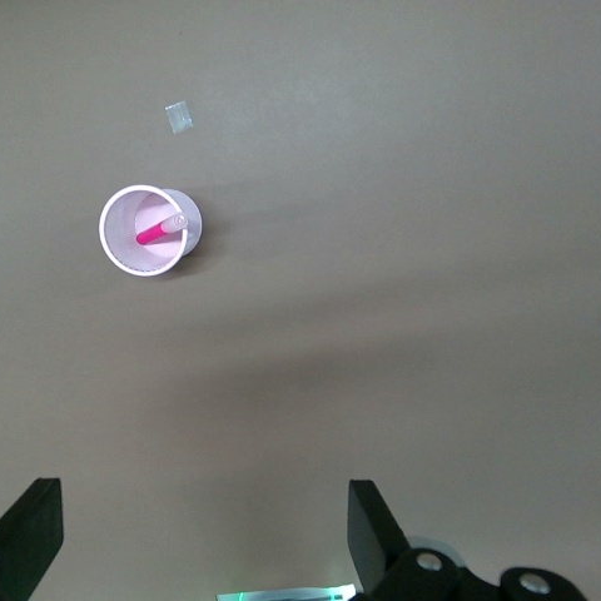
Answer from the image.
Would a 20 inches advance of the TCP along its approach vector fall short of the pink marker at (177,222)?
no
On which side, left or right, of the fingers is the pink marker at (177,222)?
left
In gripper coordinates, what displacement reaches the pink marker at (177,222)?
left by 1.9 inches, up by 4.5 inches and forward by 12.3 inches
